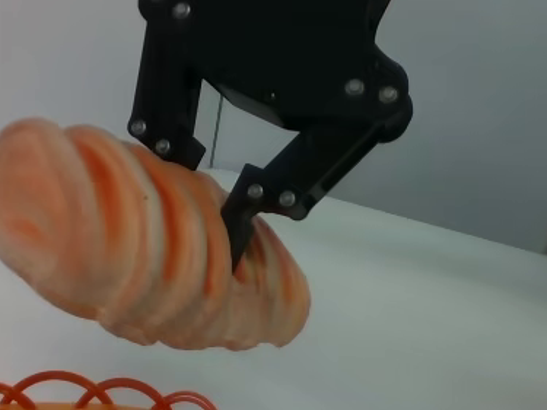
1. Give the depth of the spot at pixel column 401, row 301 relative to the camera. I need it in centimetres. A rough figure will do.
approx. 63 centimetres
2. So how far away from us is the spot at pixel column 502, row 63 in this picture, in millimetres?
approx. 851 millimetres
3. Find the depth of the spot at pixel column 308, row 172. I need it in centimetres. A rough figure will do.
approx. 24 centimetres
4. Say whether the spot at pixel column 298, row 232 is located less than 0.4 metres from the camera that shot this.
no
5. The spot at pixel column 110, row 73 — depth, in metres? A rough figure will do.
approx. 0.73 metres
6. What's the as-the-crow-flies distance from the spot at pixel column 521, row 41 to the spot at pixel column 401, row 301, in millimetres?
approx. 335 millimetres
